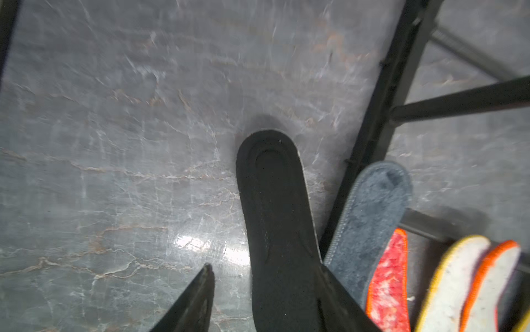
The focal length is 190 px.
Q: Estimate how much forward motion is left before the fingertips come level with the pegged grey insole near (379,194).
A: 7.9 centimetres
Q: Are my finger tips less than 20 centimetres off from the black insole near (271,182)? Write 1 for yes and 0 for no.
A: 1
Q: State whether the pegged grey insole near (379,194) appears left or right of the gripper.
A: right
